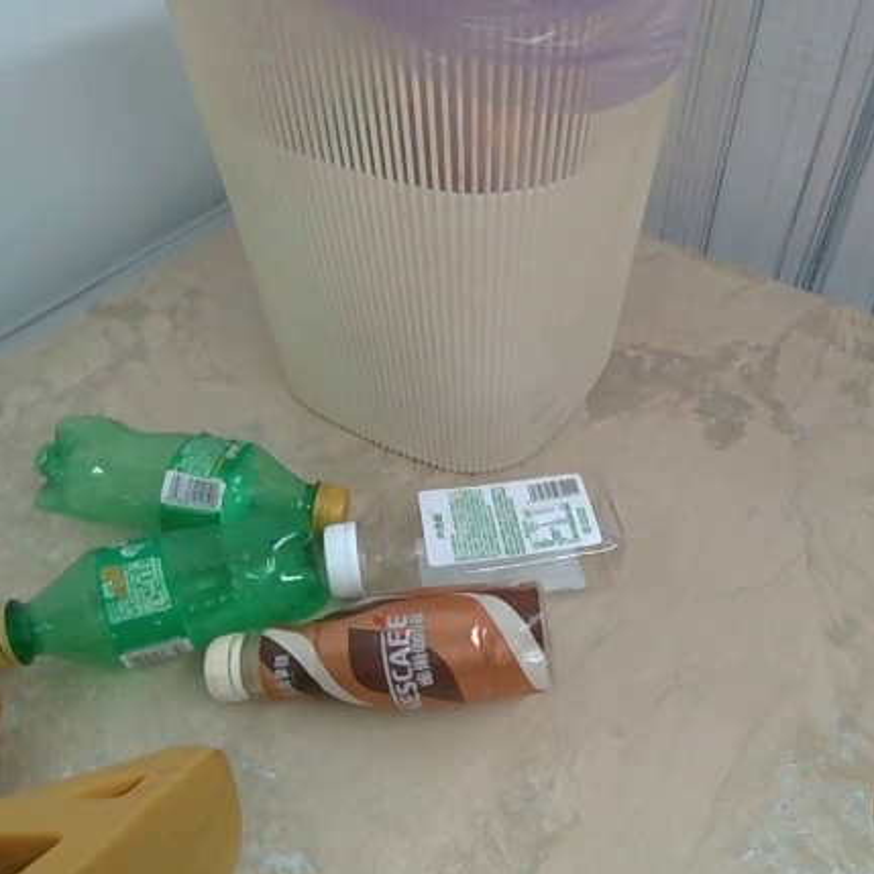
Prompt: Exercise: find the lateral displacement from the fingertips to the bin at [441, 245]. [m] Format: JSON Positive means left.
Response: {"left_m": 0.051}

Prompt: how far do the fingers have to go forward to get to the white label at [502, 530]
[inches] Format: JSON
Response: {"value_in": 11.9}

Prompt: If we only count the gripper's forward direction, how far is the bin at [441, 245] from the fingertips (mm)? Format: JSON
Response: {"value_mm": 308}

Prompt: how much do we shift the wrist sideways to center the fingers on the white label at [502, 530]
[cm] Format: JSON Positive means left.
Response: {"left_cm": 2.5}

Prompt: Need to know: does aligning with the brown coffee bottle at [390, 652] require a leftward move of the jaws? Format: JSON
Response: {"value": true}

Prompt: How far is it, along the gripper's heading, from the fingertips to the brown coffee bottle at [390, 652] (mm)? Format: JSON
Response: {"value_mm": 220}

